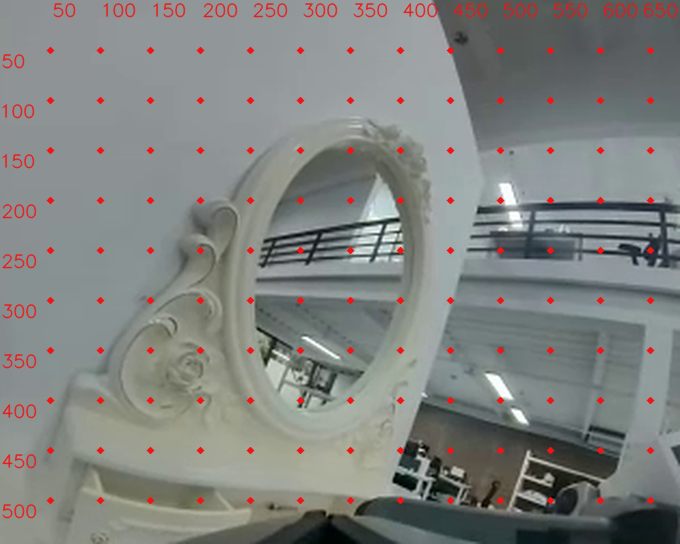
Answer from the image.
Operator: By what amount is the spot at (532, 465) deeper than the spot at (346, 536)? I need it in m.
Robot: Something like 5.407 metres.
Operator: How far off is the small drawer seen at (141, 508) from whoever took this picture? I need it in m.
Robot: It's 0.187 metres away.
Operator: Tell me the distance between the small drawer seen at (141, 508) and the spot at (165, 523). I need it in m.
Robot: approx 0.026 metres
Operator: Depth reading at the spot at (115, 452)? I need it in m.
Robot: Around 0.233 metres.
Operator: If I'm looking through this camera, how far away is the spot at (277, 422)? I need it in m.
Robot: It's about 0.497 metres away.
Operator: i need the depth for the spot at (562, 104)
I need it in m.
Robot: Close to 3.928 metres.
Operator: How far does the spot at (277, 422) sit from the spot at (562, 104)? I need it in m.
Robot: They're about 5.270 metres apart.
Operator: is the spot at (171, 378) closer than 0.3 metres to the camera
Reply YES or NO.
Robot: NO
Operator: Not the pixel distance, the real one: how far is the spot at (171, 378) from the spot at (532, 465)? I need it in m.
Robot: Looks like 7.665 metres.
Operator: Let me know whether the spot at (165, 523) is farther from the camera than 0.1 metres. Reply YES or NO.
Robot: YES
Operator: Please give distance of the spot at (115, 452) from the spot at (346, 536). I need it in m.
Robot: About 0.278 metres.
